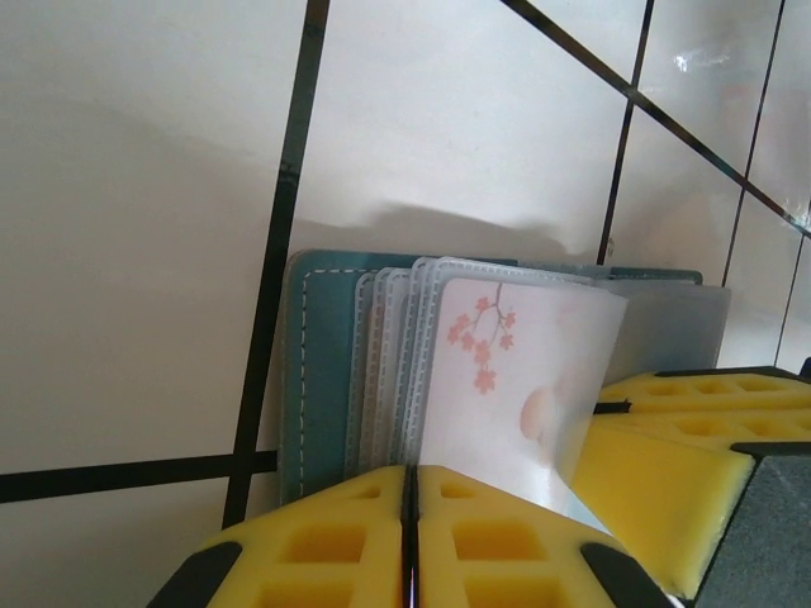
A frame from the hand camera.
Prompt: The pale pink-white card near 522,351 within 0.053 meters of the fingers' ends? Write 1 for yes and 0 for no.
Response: 1

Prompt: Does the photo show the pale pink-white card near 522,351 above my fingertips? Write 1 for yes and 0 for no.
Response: 1

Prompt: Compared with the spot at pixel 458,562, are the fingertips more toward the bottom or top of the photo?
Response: top

